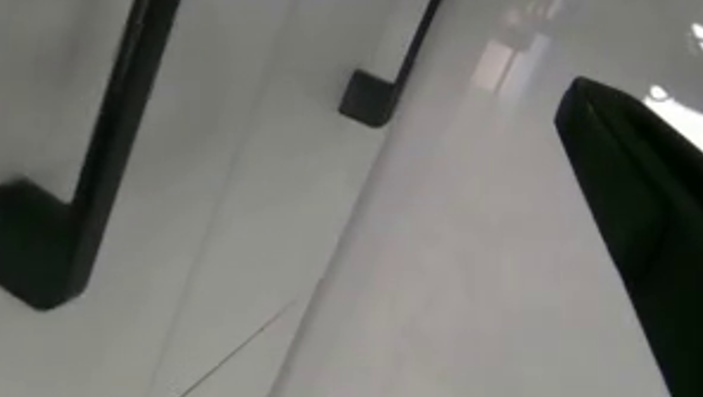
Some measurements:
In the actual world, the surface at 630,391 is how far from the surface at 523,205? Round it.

Around 5 inches.

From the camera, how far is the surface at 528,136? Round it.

Around 22 inches.

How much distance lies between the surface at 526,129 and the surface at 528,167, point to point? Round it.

Around 1 inch.

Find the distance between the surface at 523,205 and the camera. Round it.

Around 22 inches.

